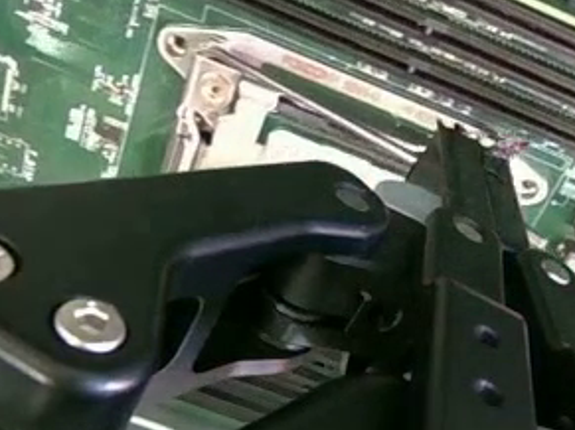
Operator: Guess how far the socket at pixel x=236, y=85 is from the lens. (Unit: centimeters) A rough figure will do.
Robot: 19
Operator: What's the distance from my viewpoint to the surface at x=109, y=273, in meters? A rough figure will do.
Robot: 0.08
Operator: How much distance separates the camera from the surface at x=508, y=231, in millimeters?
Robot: 127
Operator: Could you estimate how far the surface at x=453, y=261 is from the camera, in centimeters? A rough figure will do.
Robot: 11
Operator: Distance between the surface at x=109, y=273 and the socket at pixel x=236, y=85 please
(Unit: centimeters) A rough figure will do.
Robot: 12
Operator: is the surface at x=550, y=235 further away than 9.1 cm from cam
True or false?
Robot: true
